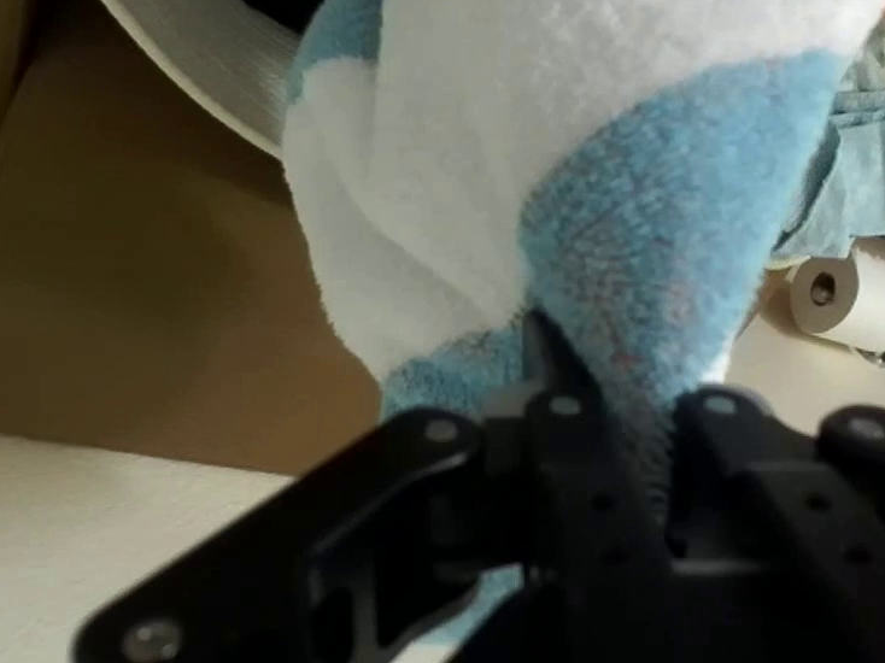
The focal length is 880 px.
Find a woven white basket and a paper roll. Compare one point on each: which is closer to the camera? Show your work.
Woven white basket: at (216, 42), depth ≈ 56.6 cm
Paper roll: at (853, 292), depth ≈ 108.1 cm
Depths: 56.6 < 108.1
Answer: woven white basket
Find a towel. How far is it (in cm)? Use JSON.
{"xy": [574, 57], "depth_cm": 13.8}
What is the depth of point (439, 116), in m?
0.151
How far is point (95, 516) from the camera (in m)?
0.560
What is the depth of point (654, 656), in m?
0.074
